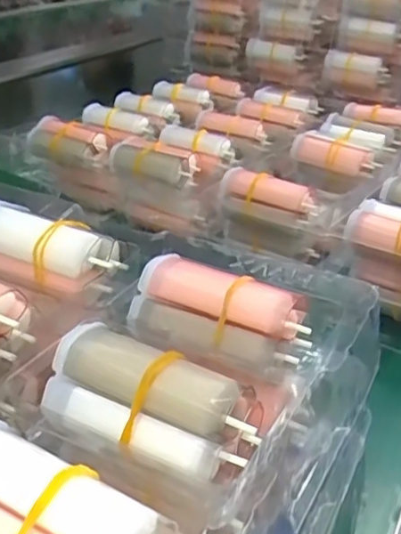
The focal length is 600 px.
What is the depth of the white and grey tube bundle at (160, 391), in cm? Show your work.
Endpoints: (54, 354), (259, 443)
True size ≈ 7.3 cm
Apparent size = sqrt((259 - 54)^2 + (443 - 354)^2) = 223 px
Distance from the camera = focal length * true size / apparent size = 600 * 7.3 / 223 = 19.6 cm
